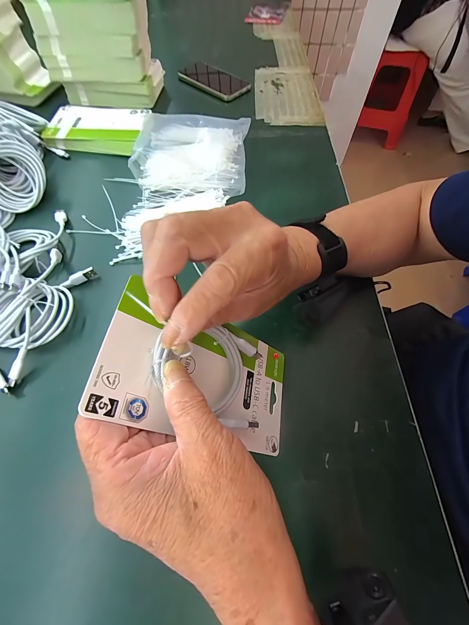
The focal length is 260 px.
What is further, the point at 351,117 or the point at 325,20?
the point at 351,117

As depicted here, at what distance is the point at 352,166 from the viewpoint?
60.22 inches

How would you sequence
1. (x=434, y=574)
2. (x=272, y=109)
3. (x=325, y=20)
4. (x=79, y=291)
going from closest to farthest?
(x=434, y=574) < (x=79, y=291) < (x=272, y=109) < (x=325, y=20)

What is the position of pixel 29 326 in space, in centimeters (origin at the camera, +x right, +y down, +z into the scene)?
(-22.0, 1.5, 28.2)

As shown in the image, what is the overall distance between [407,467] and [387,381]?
0.079 m

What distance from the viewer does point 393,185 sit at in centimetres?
158.9

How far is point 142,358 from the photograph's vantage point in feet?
0.587

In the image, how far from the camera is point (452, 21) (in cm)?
101.2

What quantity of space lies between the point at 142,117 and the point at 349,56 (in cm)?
109.2

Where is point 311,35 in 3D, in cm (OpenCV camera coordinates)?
(29.0, -104.4, 98.5)

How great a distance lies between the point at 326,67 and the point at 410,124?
791 mm

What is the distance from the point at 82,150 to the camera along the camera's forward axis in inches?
17.43

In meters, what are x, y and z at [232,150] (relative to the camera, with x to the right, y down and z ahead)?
(-0.004, -0.267, 0.430)

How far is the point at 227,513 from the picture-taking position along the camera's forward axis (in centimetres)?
12.3

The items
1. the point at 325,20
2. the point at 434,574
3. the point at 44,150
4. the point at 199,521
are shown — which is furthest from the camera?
the point at 325,20

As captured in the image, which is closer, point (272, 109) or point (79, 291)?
point (79, 291)

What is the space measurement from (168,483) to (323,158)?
1.628ft

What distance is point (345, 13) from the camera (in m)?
0.893

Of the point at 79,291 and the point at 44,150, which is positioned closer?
the point at 79,291

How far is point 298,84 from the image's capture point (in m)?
0.540

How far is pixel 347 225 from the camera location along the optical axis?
0.271 metres

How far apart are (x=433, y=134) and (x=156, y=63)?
1.719 metres

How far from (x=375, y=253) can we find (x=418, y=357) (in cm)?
19.7
